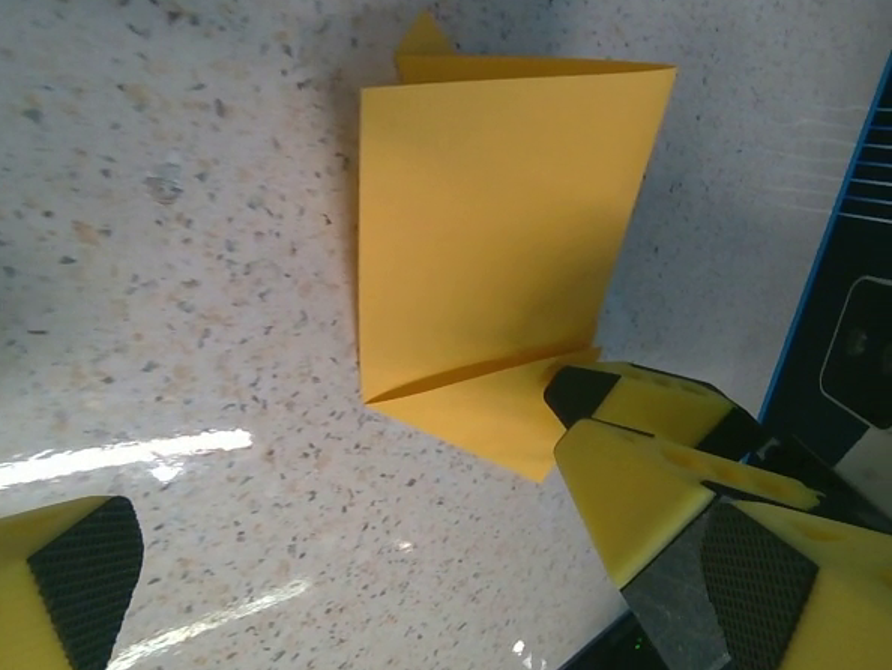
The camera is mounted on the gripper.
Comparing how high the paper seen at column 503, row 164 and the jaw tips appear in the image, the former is higher.
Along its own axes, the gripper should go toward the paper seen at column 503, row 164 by 22 mm right and 37 mm up.
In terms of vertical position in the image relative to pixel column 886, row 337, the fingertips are further down.
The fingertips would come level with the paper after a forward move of 90 mm.
